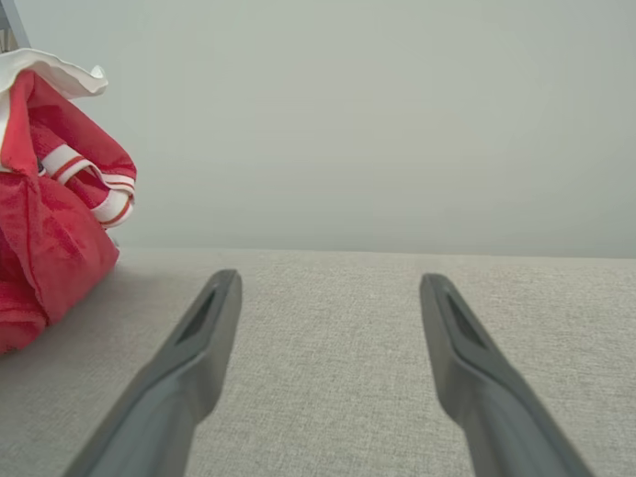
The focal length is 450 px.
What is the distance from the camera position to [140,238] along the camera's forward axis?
82.2 centimetres

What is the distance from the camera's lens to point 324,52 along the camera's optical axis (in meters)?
0.564

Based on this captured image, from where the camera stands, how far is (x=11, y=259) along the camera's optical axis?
282 mm

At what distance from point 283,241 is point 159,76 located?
0.307 meters

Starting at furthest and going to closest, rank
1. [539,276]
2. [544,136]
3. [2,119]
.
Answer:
[544,136] → [539,276] → [2,119]

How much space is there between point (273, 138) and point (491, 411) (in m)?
0.604

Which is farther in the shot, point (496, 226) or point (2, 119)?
point (496, 226)

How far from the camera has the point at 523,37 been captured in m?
0.489

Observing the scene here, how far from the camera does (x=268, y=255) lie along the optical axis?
455 millimetres

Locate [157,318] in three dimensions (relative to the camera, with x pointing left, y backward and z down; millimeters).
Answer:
(128, -358, 64)

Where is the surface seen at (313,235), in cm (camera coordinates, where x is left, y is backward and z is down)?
(0.7, -70.2, -0.4)

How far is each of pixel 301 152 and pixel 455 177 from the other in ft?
0.697

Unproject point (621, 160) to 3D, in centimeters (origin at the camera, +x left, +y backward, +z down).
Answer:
(-35.0, -51.7, -9.0)

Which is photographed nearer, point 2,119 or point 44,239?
point 2,119

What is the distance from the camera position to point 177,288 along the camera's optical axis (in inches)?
15.86

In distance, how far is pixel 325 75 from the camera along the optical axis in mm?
577

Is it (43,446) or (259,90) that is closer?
(43,446)

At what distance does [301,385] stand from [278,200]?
17.66 inches

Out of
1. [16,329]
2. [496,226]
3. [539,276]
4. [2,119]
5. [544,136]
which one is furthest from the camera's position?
[496,226]

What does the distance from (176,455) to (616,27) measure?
0.566m

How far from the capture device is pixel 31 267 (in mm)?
274

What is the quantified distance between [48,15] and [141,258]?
1.519 ft

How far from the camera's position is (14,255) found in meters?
0.278
